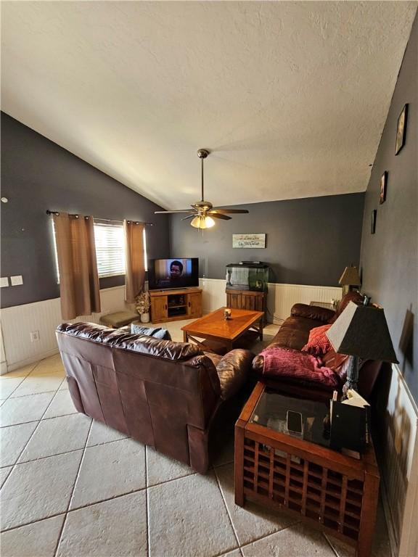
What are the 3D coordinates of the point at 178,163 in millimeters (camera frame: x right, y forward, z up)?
(-426, 3215, 1587)

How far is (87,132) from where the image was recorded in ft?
9.25

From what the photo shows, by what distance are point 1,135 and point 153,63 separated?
2.14 metres

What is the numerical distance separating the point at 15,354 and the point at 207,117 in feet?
11.3

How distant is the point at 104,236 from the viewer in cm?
399

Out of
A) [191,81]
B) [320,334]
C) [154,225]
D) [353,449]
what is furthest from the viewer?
[154,225]

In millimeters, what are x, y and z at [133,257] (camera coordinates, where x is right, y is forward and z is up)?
(-1423, 4414, 406)

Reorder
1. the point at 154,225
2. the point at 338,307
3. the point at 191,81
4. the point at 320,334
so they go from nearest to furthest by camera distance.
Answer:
the point at 191,81
the point at 320,334
the point at 338,307
the point at 154,225

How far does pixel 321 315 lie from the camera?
3.21 m

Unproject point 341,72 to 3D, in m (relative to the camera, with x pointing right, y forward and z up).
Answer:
(0.92, 1.62, 1.43)

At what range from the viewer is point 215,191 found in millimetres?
4145

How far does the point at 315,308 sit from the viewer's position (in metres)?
3.31

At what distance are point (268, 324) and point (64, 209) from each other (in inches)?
152

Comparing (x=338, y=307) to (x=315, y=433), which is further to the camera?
(x=338, y=307)

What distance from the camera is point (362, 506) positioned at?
1003 millimetres

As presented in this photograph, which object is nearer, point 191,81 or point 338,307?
point 191,81

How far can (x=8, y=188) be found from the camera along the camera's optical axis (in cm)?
273

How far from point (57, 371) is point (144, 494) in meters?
2.02

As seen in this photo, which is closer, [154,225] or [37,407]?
[37,407]

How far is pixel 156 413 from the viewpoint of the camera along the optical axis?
1.45 metres

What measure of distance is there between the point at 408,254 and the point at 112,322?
3.70 meters

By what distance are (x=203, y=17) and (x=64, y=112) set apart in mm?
1940

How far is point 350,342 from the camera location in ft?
3.70
